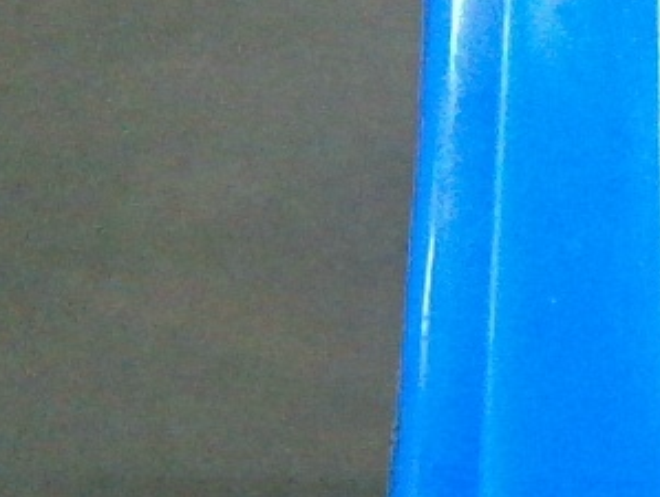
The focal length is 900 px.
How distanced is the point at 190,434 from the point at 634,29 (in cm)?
37.6

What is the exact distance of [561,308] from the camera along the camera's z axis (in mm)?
66

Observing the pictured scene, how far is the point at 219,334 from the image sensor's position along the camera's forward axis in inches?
18.57

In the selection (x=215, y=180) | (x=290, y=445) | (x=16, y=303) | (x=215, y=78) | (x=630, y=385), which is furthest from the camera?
(x=215, y=78)

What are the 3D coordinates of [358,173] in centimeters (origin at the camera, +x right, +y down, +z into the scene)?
(1.9, -4.6, 56.9)

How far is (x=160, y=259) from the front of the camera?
51.8 cm

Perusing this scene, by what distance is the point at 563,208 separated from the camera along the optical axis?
69 mm

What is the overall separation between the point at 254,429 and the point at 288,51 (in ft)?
1.135

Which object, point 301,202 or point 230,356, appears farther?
point 301,202

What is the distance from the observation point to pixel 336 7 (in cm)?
73.0

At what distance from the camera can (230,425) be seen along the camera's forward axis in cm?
42.6

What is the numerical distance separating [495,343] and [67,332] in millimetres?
439

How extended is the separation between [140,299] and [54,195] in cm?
11.2

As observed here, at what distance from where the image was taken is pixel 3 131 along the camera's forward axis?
2.032 ft

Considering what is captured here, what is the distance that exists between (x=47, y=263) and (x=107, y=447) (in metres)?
0.139

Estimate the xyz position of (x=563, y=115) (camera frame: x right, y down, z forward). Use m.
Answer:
(0.019, -0.011, 0.072)

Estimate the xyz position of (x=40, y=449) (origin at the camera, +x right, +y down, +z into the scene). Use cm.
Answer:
(-13.4, 9.5, 42.2)

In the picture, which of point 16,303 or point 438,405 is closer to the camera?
point 438,405

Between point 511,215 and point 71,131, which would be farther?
point 71,131

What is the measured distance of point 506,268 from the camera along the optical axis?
0.225 feet

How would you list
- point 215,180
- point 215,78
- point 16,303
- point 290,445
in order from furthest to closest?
point 215,78, point 215,180, point 16,303, point 290,445

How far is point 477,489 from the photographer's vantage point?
0.066 m
